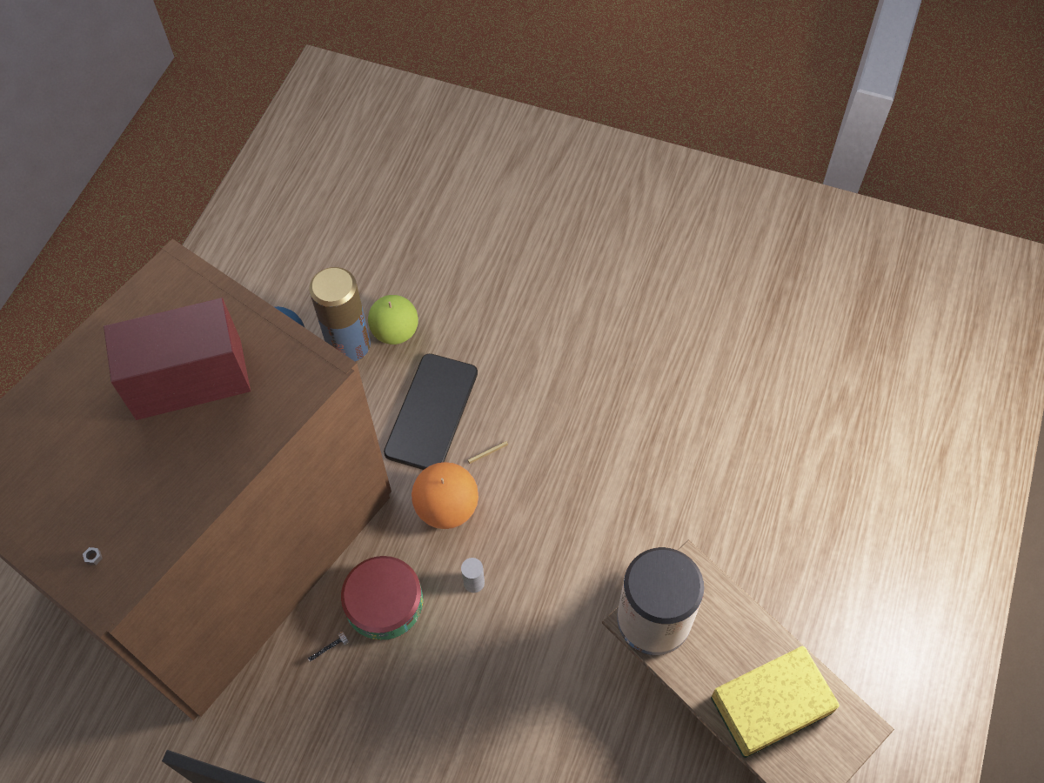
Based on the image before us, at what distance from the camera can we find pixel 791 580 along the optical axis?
1.264 metres

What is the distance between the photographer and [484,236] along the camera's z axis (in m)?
1.490

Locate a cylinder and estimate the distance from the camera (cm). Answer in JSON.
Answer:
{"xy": [472, 575], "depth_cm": 122.2}

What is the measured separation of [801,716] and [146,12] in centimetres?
228.5

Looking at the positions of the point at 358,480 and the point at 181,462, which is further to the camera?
the point at 358,480

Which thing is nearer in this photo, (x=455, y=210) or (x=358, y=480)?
(x=358, y=480)

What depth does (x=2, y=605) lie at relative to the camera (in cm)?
126.0

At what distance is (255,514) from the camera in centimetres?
104.9

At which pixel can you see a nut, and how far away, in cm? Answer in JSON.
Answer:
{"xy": [90, 552], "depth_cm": 97.4}

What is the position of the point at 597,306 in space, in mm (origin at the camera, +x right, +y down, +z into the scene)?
(93, -105, 1437)

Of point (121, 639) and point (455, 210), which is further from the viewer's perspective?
point (455, 210)

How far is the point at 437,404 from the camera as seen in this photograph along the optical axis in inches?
53.71

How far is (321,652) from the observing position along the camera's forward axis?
4.010 feet

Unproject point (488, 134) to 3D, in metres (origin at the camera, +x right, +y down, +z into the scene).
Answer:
(-0.045, -0.349, 1.572)

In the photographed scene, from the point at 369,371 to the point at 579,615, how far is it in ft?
1.282

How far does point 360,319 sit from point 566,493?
0.311 meters

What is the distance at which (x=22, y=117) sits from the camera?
93.58 inches

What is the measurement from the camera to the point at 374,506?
4.233 ft

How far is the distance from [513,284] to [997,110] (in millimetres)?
1800
